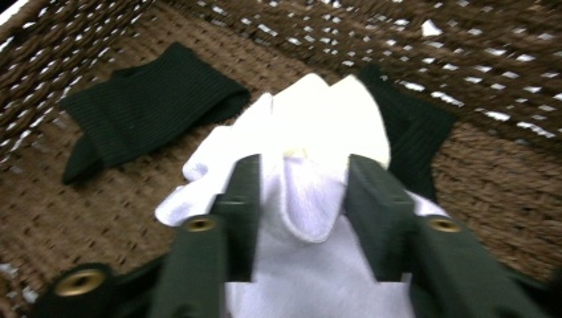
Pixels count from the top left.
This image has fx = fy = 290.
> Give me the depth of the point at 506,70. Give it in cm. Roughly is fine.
15
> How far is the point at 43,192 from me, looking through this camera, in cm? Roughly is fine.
21
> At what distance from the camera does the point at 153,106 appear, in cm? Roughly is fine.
21
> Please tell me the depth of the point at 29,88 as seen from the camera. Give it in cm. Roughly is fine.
22
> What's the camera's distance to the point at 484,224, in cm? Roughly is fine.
16
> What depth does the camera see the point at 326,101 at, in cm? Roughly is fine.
17
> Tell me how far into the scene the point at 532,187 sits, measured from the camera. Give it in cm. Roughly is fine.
17
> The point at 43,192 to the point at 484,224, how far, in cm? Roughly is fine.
30
